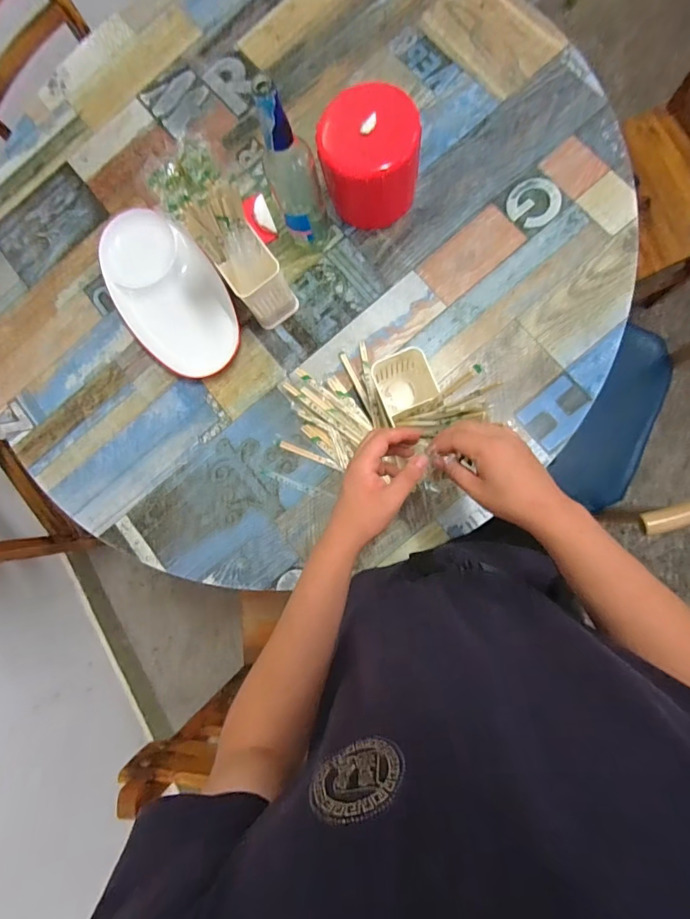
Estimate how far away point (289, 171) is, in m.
0.582
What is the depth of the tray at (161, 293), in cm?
75.2
